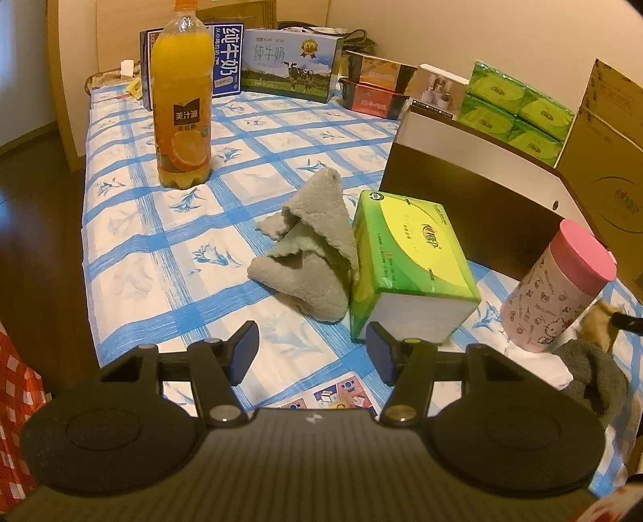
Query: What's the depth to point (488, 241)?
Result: 340 millimeters
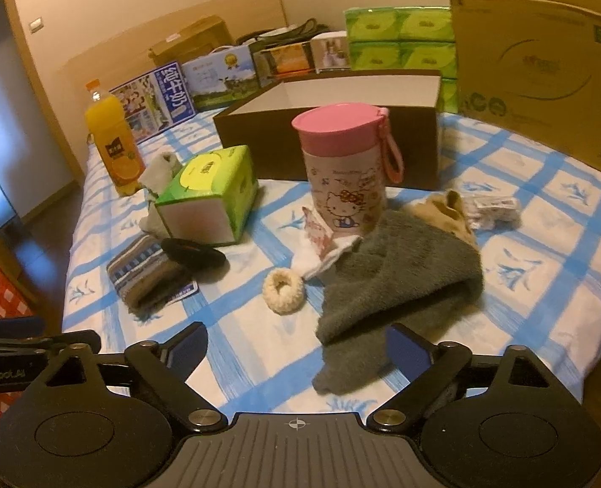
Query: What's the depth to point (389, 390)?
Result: 217 millimeters
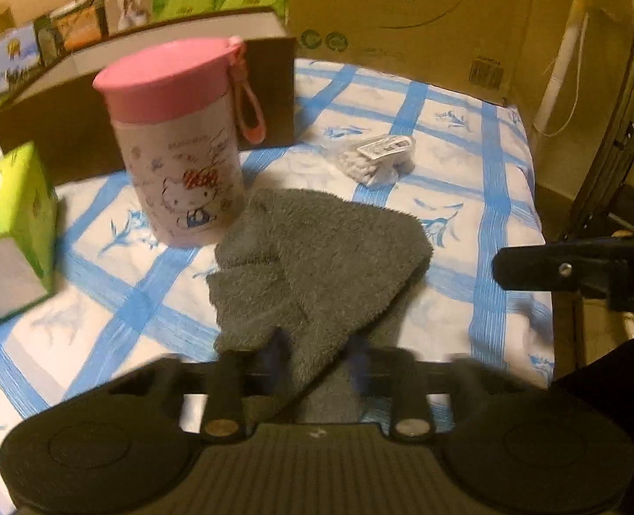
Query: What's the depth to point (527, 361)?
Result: 185 millimeters
